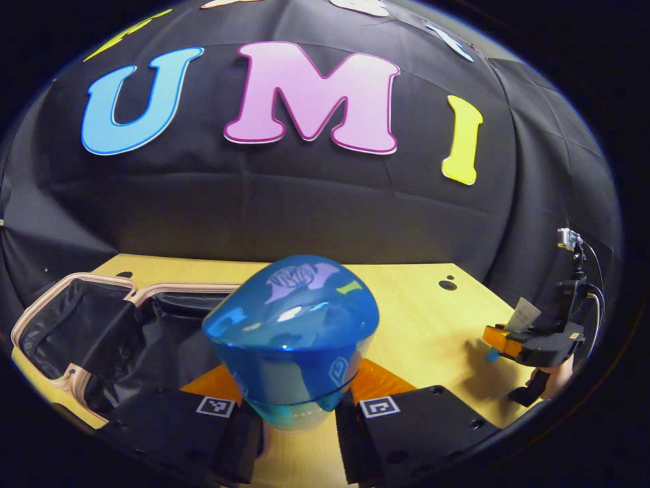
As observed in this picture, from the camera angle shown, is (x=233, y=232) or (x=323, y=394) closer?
(x=323, y=394)

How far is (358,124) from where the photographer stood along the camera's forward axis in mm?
396

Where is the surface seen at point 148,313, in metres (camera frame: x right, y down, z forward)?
(-0.304, 0.139, 0.267)

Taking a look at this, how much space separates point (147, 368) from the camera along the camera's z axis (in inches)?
6.95

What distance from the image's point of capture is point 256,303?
6.7 cm

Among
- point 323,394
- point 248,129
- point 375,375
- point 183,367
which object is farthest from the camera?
point 248,129

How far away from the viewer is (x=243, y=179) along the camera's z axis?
405 millimetres

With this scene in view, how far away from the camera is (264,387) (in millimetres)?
56

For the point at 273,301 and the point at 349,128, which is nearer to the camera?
the point at 273,301

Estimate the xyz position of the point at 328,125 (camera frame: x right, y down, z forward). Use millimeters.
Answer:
(14, -277, 388)

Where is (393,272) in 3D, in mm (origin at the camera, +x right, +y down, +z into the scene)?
(192, 89, 575)

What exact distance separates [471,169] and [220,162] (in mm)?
659

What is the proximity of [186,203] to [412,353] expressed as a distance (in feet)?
1.846

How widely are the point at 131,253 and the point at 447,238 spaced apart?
964 millimetres

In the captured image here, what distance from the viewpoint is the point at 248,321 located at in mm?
60

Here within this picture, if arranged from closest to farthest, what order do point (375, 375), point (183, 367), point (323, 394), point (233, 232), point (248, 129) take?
point (323, 394) → point (375, 375) → point (183, 367) → point (248, 129) → point (233, 232)

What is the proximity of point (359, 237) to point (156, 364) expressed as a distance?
0.517 metres

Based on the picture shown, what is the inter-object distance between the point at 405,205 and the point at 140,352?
639mm

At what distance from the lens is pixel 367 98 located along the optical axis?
36.9 centimetres

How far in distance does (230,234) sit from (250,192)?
0.126 meters

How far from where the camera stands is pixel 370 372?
99 millimetres

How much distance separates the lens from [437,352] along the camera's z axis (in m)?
0.305

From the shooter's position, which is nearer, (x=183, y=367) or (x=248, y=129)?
(x=183, y=367)
